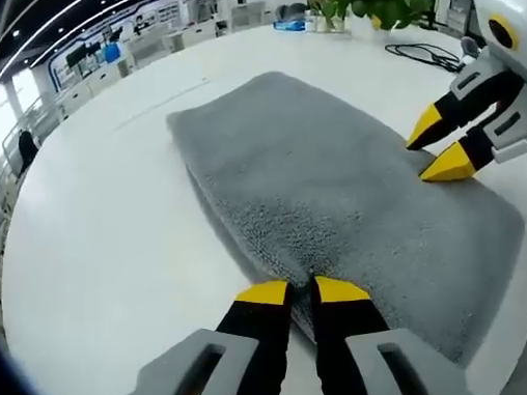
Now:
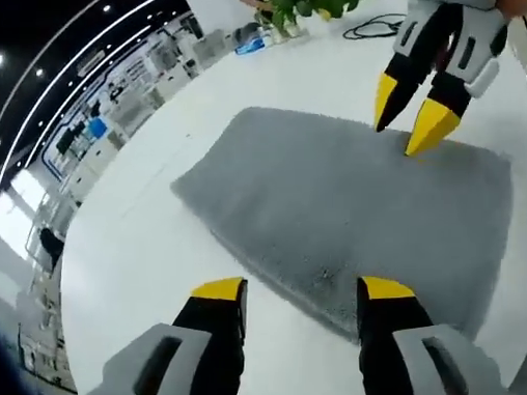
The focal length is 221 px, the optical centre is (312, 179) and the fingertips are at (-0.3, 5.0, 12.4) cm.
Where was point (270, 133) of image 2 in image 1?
[292, 99]
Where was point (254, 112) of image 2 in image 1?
[279, 77]
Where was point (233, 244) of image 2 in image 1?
[212, 193]
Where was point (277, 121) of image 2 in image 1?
[300, 93]
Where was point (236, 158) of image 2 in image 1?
[248, 110]
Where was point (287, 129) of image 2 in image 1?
[312, 102]
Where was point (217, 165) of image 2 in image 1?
[224, 114]
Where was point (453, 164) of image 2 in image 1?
[467, 203]
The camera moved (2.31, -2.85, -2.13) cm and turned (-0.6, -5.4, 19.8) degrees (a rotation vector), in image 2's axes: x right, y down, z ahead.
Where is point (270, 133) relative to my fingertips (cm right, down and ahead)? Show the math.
Same point in image 1: (292, 99)
Lens distortion: small
With the camera's turn undone = (292, 99) rotated by (0.6, 5.4, -19.8) degrees = (286, 105)
Parallax in y = 105 − 133 = -28 px
Pixels from centre = 105 − 179 = -74 px
Depth = (focal length × move down − pixels from centre × move ahead) / parallax = (221 × (-2.85) − (-74) × (-2.13)) / (-28) = (-629.85 − 157.62) / (-28) = -787.47 / (-28) = 28.1 cm
Right of the camera ≈ -5.5 cm
Down from the camera ≈ -6.1 cm
From the fingertips = (right, down, depth) − fingertips = (-5.5, -6.1, 28.1) − (-0.3, 5.0, 12.4) = (-5.2, -11.1, 15.7) cm
Would the fingertips close on that exact spot? no
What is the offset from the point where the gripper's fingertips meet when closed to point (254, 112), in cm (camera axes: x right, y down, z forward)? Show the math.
Same point in image 1: (279, 77)
Lens distortion: too large to triangulate
Estimated depth ≈ 32.2 cm
Right of the camera ≈ -8.9 cm
Down from the camera ≈ -10.4 cm
From the fingertips = (right, down, depth) − fingertips = (-8.9, -10.4, 32.2) − (-0.3, 5.0, 12.4) = (-8.6, -15.4, 19.8) cm
Would the fingertips close on that exact spot? no
